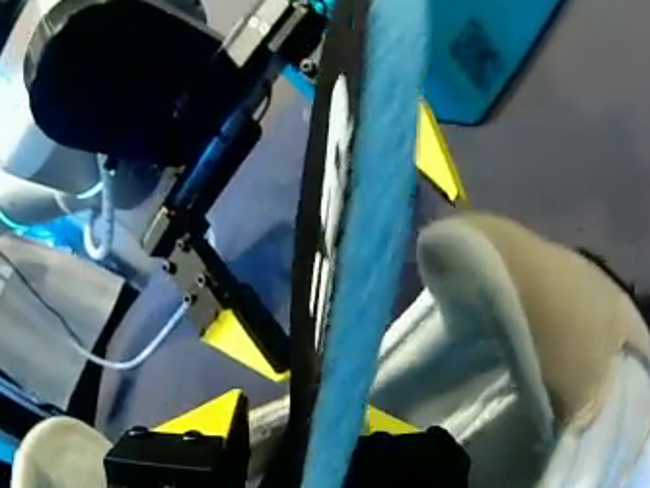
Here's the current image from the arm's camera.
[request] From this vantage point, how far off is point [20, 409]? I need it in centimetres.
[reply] 200
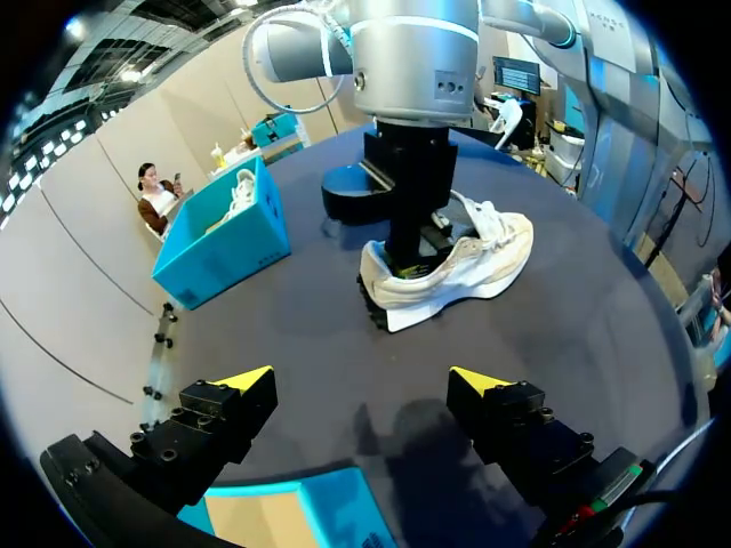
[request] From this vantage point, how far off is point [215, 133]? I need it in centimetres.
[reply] 177
